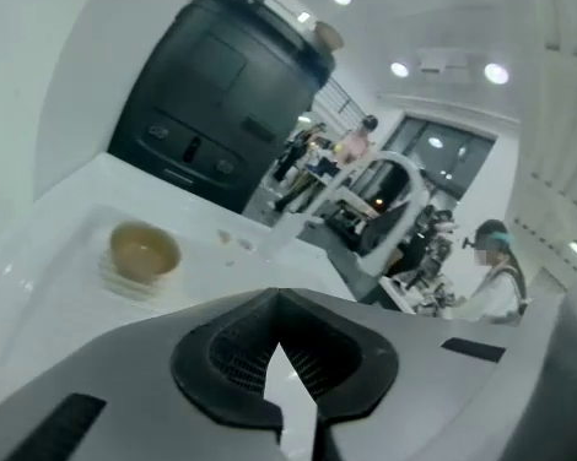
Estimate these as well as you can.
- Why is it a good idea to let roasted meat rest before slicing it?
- Resting lets the meat hold on to more of its juices when it is cut.
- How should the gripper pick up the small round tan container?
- Grip it gently by the rim and keep it level
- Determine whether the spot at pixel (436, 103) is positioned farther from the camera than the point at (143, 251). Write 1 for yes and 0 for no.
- 1
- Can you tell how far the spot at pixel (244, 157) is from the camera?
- 0.55 metres
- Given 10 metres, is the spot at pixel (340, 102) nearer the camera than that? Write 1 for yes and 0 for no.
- 1
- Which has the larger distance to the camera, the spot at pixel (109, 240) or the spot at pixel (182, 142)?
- the spot at pixel (182, 142)
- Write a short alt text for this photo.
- A tilted gripper-camera view of a white surface with a dark appliance-like box on it, and people in a bright room behind.
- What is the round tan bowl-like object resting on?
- A white surface
